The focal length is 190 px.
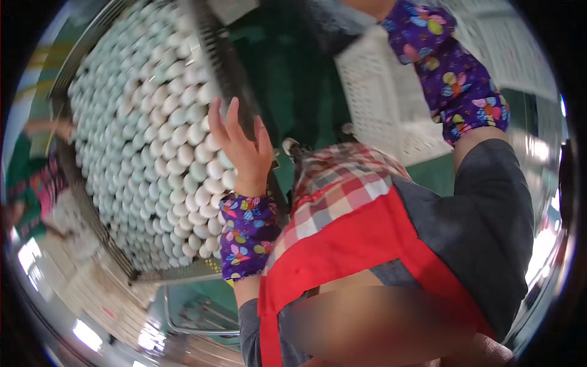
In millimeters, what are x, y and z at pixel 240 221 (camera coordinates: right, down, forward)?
(-82, 59, 311)

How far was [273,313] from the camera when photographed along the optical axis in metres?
0.213

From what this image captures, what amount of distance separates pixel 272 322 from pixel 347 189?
20.9 centimetres

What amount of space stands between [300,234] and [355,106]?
1.453 ft

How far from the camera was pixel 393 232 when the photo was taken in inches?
6.38

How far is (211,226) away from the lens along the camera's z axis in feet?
1.784

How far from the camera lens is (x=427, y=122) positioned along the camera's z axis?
499 mm

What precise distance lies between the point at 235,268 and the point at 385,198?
0.282 meters

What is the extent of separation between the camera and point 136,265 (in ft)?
1.974

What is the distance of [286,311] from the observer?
204 mm

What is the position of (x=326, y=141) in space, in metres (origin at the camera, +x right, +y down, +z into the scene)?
(0.246, -0.291, 1.170)

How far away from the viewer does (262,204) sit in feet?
1.060

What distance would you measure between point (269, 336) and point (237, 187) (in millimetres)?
239

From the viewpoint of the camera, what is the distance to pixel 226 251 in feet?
1.104

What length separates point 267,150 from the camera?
0.897ft

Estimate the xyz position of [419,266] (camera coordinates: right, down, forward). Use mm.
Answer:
(115, 70, 125)

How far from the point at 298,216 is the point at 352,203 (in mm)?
87

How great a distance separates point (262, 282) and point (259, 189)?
0.153 metres
